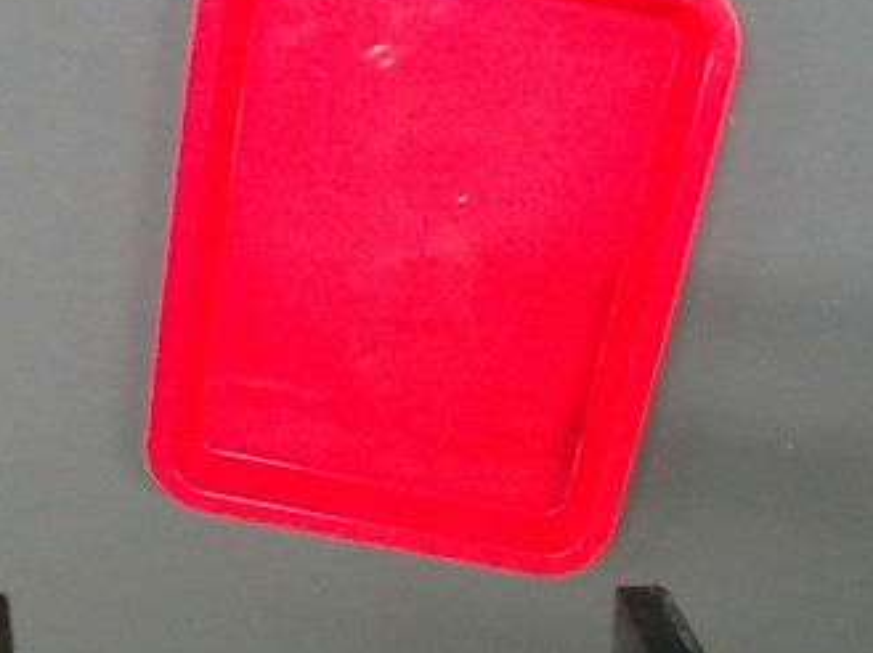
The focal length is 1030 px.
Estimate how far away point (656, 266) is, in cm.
54.2
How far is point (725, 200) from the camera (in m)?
0.54
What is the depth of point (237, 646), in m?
0.64
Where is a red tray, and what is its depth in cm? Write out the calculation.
Position in the image: (447, 139)
Endpoints: (176, 191), (677, 285)
Size in the image = sqrt((677 - 176)**2 + (285 - 191)**2) = 510 px
Actual size ~ 27.0 cm
Depth = focal length * actual size / size in the image = 1030 * 27.0 / 510 = 54.5 cm
